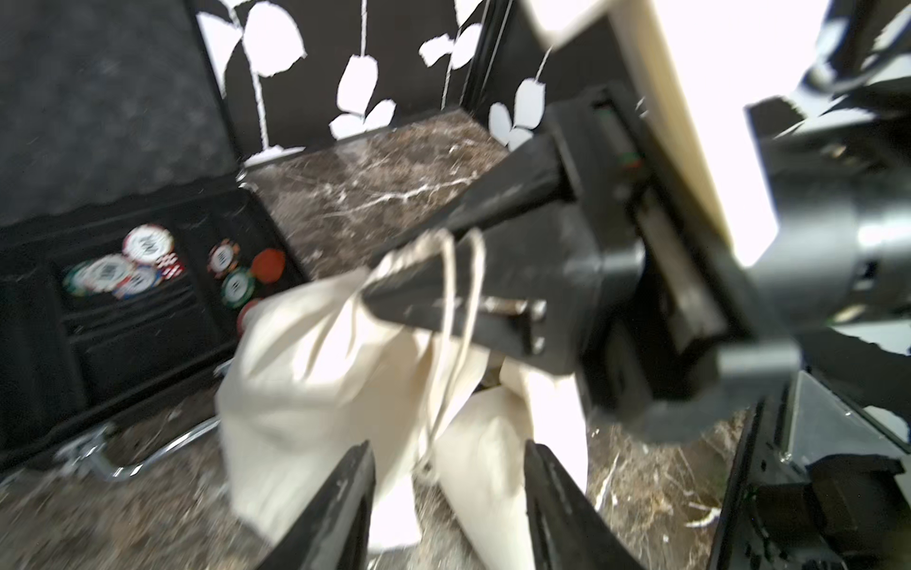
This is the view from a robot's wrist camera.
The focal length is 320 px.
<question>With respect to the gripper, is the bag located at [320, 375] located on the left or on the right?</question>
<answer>left</answer>
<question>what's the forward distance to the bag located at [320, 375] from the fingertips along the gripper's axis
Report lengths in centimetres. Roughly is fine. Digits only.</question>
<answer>3</answer>
